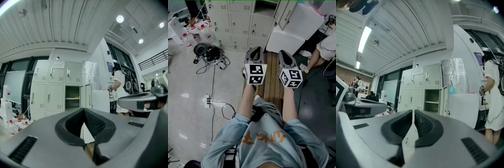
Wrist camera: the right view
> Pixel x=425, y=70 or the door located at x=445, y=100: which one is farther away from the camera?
pixel x=425, y=70
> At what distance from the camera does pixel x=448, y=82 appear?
79.1 cm
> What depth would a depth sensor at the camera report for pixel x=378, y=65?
236.3 cm
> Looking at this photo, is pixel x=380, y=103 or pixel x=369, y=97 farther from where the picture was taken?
pixel x=369, y=97
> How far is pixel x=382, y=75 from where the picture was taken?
302.9 cm
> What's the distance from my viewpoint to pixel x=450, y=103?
58.9 cm
